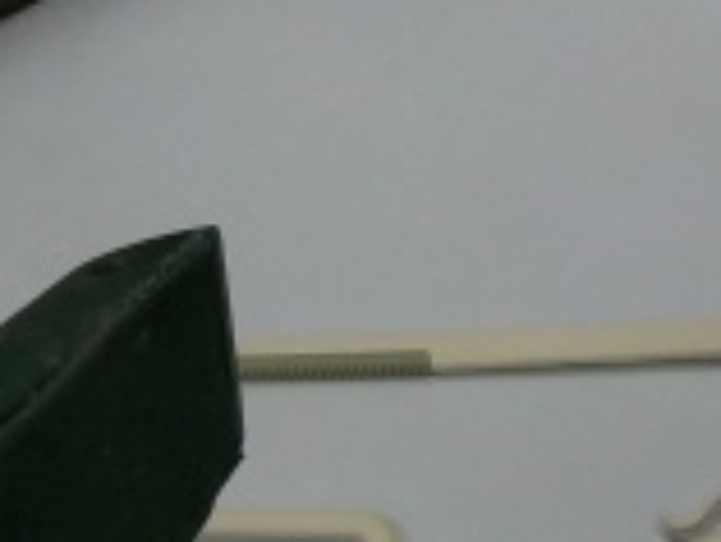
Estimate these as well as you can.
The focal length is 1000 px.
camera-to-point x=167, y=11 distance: 18.7in
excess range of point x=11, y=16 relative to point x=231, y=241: 6.8in
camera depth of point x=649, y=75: 13.5in
